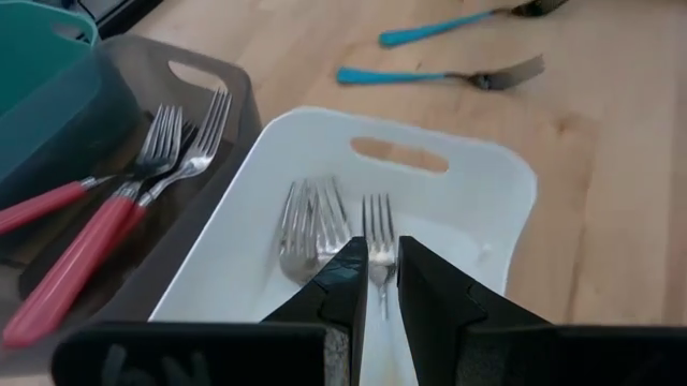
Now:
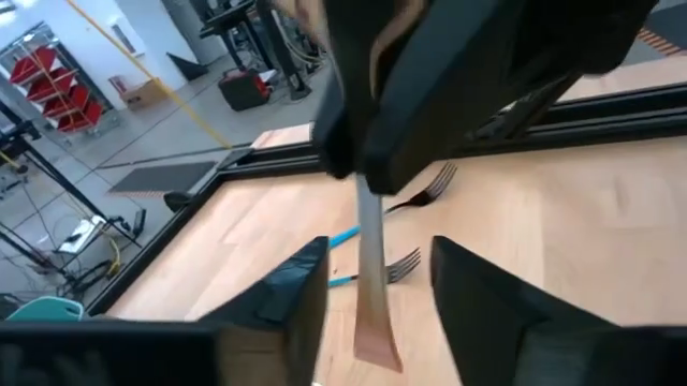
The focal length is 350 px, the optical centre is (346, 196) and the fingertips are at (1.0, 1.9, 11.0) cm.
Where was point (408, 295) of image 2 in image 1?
[513, 107]
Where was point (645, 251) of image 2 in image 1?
out of view
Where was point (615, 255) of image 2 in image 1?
out of view
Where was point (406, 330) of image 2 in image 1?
[513, 140]
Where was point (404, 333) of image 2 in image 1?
[508, 142]
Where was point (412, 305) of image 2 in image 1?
[517, 117]
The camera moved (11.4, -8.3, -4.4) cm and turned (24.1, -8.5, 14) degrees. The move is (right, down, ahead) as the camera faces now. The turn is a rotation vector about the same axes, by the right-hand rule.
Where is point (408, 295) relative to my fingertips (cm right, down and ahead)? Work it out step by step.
In image 1: (513, 107)
Lens distortion: small
Corrected for the turn = (513, 107) rotated by (-24.1, 8.5, -14) degrees = (563, 208)
Disparity in x = 563 − 408 = 155 px
Pixels from centre = 563 − 346 = 217 px
Depth = (focal length × move right − pixels from centre × move ahead) ÷ disparity = (350 × 11.4 − 217 × (-4.4)) ÷ 155 = (3990 − (-954.8)) ÷ 155 = 4944.8 ÷ 155 = 31.9 cm
Right of the camera = (x − centre x) × depth ÷ focal length = (408 − 346) × 31.9 ÷ 350 = 5.7 cm
Down from the camera = (y − centre y) × depth ÷ focal length = (295 − 196) × 31.9 ÷ 350 = 9.0 cm
Offset = (right, down, depth) − fingertips = (5.7, 9.0, 31.9) − (1.0, 1.9, 11.0) = (4.7, 7.1, 20.9) cm
Is that point where the fingertips would close? no
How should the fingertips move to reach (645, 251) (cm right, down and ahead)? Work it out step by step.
In image 1: out of view, so can't triangulate
Estimated depth ≈ 26.4 cm
Right of the camera ≈ 22.9 cm
Down from the camera ≈ 4.2 cm
Offset = (right, down, depth) − fingertips = (22.9, 4.2, 26.4) − (1.0, 1.9, 11.0) = (21.9, 2.3, 15.4) cm
Is that point where the fingertips would close? no
